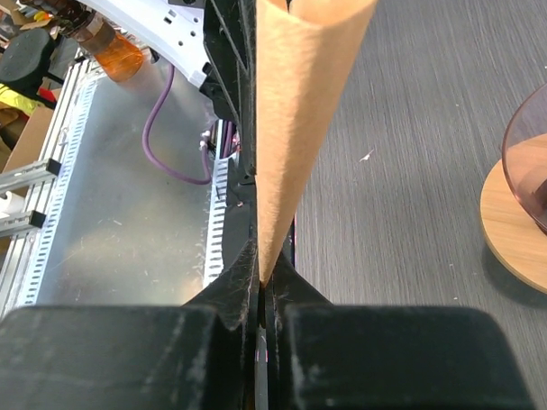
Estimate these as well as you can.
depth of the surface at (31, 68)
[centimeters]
about 151 cm
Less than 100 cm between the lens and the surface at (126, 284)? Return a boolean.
true
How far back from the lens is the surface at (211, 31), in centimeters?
about 16 cm
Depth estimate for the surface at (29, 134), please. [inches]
about 42 in
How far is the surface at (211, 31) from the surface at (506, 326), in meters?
about 0.36 m
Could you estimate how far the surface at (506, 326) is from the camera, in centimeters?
about 33 cm
